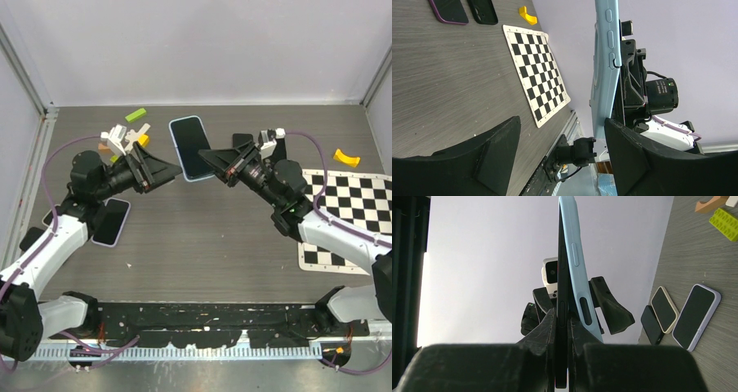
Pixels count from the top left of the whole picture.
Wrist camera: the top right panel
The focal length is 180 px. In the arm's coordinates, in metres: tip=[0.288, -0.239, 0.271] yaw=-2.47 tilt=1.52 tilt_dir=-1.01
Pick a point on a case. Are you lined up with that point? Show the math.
Case: at (604, 81)
Spot straight below the gripper: (403, 158)
Error right in the image ≈ -0.017 m, after correcting for the viewing angle (in raw pixels, the point is right of the landing spot)
Error up in the image ≈ 0.012 m
Image right, in the arm's axes = (cos(yaw), sin(yaw)) = (cos(-2.47), sin(-2.47)) = (-0.783, -0.622)
Image up, in the arm's axes = (-sin(yaw), cos(yaw)) = (0.622, -0.783)
Move = error right · image right + error up · image up = -0.017 · (-0.783, -0.622) + 0.012 · (0.622, -0.783) = (0.021, 0.001) m
Target = tip + move = (0.288, -0.239) + (0.021, 0.001) = (0.309, -0.238) m
Distance to move = √(0.021² + 0.001²) = 0.021 m
Lined up (within 0.02 m)? 0.021 ≥ 0.02, so no
